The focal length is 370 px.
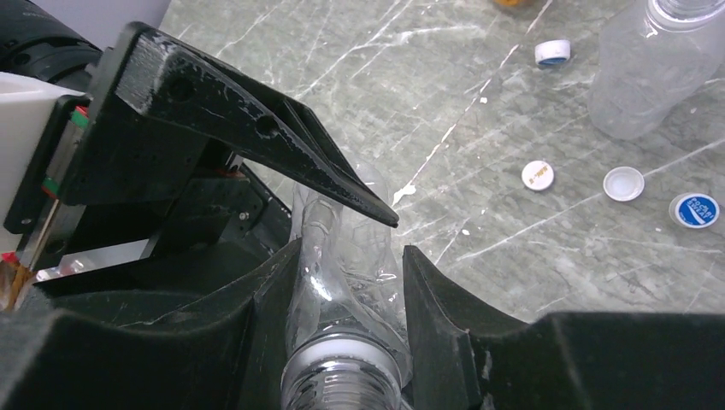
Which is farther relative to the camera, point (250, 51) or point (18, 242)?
point (250, 51)

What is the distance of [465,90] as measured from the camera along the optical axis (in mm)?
401

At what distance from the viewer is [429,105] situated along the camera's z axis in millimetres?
419

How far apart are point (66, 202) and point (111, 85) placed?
0.138 feet

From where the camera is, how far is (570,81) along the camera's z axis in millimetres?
359

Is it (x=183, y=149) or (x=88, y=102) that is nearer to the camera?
(x=88, y=102)

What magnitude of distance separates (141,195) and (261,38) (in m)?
0.446

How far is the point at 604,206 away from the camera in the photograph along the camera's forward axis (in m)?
0.349

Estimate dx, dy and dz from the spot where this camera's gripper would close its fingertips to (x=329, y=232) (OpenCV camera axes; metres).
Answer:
(-0.013, -0.005, 0.024)

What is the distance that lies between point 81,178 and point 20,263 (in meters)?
0.054

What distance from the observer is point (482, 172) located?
0.396 metres

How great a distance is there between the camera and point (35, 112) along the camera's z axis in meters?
0.109

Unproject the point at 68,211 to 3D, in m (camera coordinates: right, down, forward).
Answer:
(-0.104, 0.003, 0.128)

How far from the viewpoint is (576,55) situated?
0.356 metres

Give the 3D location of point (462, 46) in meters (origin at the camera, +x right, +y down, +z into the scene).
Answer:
(0.101, -0.170, 0.401)

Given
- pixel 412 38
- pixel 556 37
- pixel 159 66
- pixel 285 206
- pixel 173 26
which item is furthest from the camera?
pixel 173 26

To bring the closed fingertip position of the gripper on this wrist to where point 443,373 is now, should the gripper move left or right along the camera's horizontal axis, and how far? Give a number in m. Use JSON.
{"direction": "right", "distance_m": 0.022}

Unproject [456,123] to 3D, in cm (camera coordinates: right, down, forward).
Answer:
(9.6, -8.7, 40.6)

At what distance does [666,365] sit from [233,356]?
0.073 m

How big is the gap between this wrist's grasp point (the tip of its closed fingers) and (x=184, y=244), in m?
0.094

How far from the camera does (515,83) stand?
380 millimetres

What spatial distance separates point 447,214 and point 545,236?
10.2cm

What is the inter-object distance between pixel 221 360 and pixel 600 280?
379 mm

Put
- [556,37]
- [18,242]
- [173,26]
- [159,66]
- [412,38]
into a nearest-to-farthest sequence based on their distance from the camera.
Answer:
[159,66] → [18,242] → [556,37] → [412,38] → [173,26]

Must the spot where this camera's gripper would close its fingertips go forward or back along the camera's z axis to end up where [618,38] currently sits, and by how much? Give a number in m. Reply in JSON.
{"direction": "forward", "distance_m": 0.061}

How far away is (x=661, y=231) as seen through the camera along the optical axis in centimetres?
33.1
